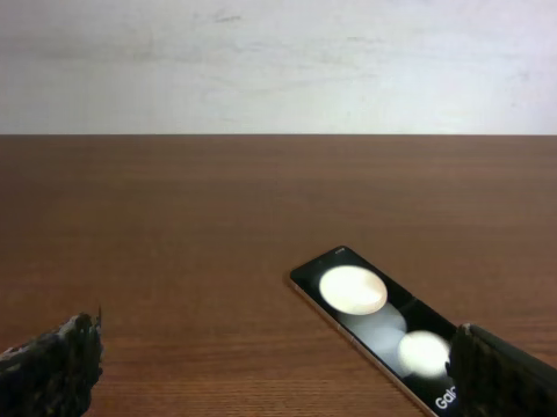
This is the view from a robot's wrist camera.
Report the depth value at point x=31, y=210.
42.7 centimetres
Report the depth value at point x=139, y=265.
35.0 centimetres
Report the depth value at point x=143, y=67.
55.3 centimetres
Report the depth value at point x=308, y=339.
28.3 centimetres
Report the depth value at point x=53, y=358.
7.7 centimetres
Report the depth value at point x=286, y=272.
34.4 centimetres
